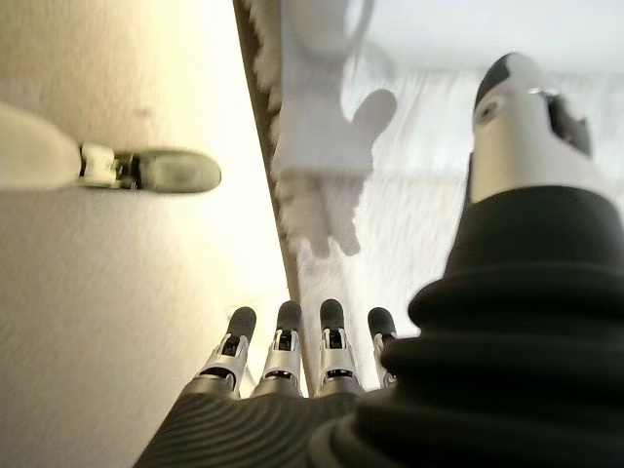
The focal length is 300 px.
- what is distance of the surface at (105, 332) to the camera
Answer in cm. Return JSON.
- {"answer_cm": 44.1}
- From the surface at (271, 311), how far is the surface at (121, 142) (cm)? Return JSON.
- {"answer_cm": 31.3}
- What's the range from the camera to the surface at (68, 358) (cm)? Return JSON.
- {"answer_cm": 44.3}
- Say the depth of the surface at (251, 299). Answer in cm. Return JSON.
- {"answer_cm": 46.8}
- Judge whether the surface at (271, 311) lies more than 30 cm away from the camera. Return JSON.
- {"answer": true}
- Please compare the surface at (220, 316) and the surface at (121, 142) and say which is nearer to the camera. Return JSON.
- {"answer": "surface at (121, 142)"}
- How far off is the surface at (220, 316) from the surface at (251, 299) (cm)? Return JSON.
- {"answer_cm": 5.4}
